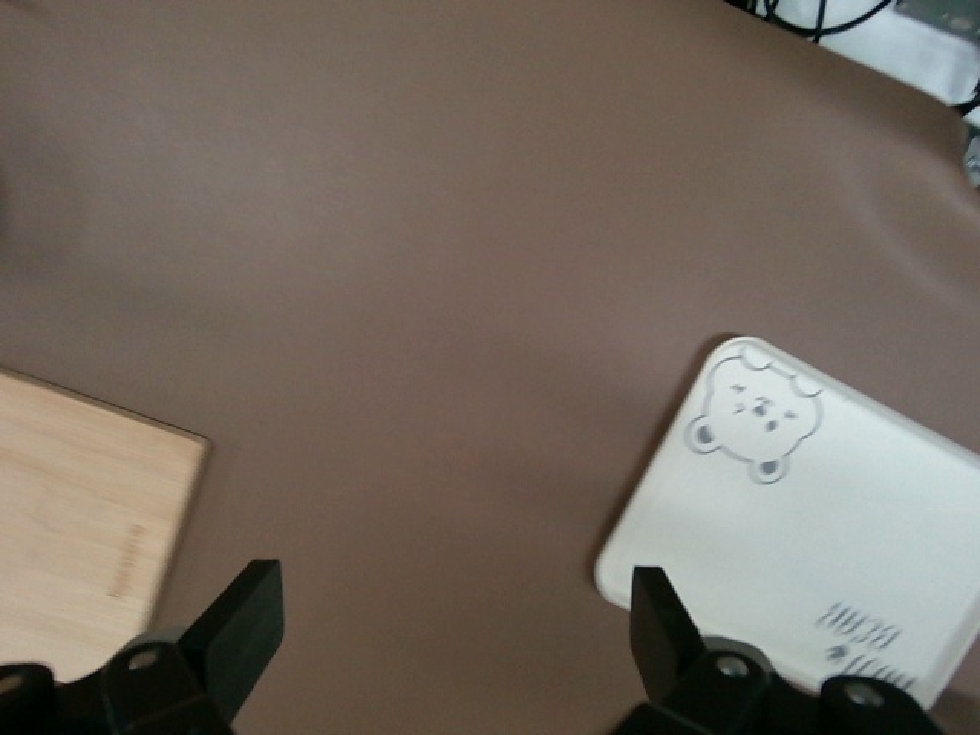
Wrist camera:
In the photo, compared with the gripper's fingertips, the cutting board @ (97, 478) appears higher.
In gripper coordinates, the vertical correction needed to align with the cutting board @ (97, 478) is 5 centimetres down.
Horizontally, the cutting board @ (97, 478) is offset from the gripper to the left.
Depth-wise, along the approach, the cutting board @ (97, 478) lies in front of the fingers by 31 centimetres.
